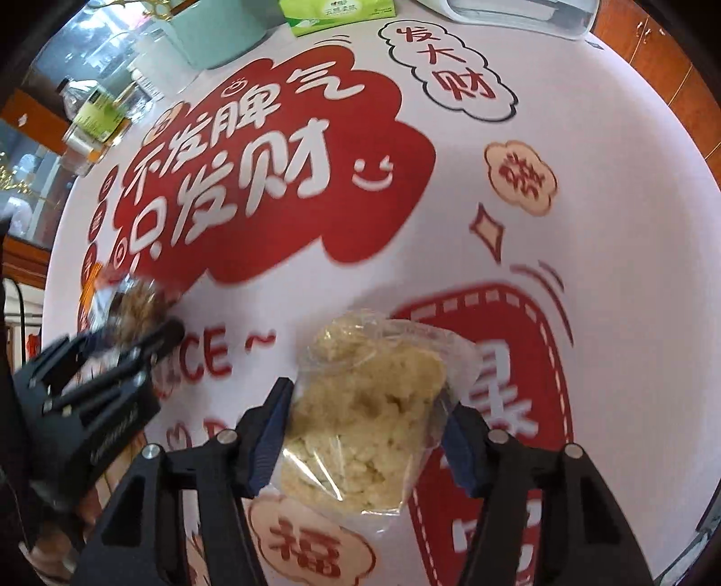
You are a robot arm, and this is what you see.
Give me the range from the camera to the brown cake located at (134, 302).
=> ~13 cm
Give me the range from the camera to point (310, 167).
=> ~16 cm
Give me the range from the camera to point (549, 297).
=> ~12 cm
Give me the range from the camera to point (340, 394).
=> ~11 cm
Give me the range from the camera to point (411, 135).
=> ~15 cm
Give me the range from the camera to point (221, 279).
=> ~16 cm
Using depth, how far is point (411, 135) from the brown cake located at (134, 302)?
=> ~21 cm
